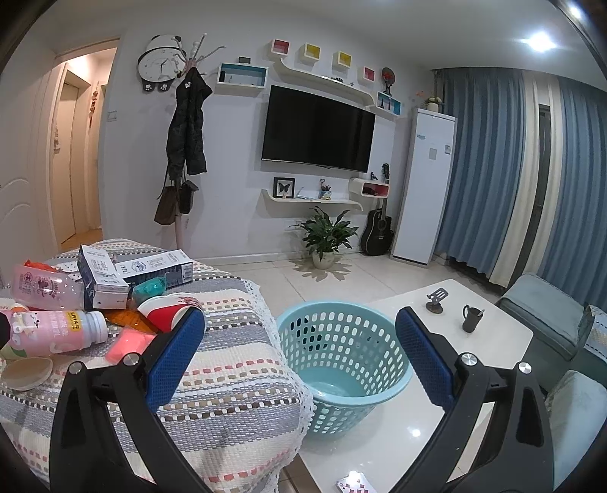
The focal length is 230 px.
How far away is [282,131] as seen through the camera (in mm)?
1727

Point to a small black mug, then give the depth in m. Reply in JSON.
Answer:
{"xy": [470, 316], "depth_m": 0.770}

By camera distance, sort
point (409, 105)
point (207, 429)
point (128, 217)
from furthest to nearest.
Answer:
point (409, 105) > point (128, 217) > point (207, 429)

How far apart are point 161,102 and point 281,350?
1.87 m

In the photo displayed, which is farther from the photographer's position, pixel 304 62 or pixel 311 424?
pixel 304 62

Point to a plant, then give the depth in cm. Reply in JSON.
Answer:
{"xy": [326, 235], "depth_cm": 192.3}

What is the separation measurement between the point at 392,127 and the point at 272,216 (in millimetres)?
1684

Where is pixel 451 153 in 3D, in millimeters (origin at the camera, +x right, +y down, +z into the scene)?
(1572, -988, 1965)

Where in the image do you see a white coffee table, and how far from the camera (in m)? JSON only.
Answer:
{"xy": [474, 341], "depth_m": 0.714}

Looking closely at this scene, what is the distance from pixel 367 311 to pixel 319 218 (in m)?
1.59

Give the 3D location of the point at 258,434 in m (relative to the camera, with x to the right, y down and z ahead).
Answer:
(-0.041, 0.175, 0.163)

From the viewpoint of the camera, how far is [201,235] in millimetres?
1809

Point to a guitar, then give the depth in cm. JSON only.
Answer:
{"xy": [377, 227], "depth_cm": 250.8}

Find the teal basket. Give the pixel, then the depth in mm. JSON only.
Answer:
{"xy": [341, 364], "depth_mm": 533}

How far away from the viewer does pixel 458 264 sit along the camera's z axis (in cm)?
239.7

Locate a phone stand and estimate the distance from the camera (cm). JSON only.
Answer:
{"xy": [436, 301], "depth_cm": 92.1}

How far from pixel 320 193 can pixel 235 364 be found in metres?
2.02

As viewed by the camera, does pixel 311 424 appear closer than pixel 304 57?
Yes

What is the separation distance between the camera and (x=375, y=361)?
46.4 cm

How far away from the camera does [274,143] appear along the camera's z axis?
173.9cm

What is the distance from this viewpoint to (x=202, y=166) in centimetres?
131.0

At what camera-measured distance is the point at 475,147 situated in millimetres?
1935

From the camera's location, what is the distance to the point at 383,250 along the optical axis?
2.62 meters
